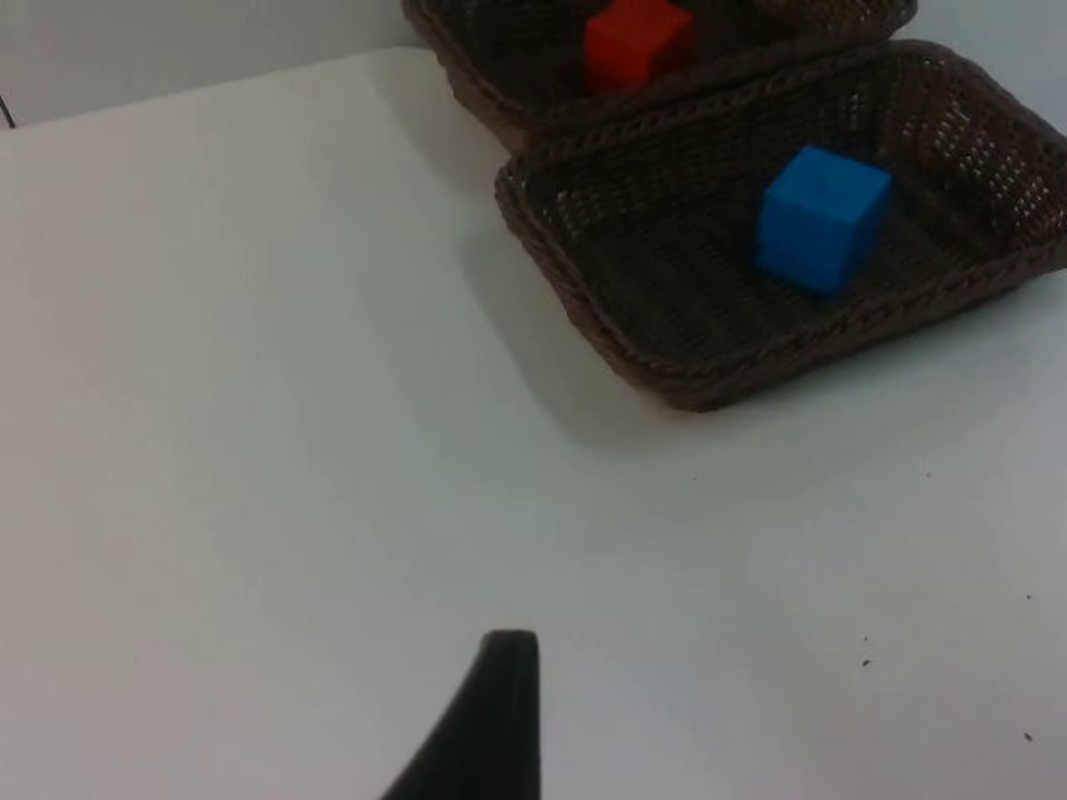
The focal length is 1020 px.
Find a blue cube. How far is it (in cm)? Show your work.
Position in the image: (824, 207)
Edges: (797, 283), (841, 157)
Span in pixels = √((841 − 797)² + (283 − 157)²) = 133 px
Real span ≈ 6.9 cm
Depth = focal length × real span ÷ span in pixels = 1020 × 6.9 ÷ 133 = 52.9 cm
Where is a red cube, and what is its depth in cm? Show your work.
Position in the image: (642, 40)
Edges: (586, 46), (694, 46)
Span in pixels = 694 − 586 = 108 px
Real span ≈ 6.8 cm
Depth = focal length × real span ÷ span in pixels = 1020 × 6.8 ÷ 108 = 64.2 cm
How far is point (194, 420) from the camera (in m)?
0.524
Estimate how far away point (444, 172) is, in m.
0.655
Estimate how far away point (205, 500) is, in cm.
49.1
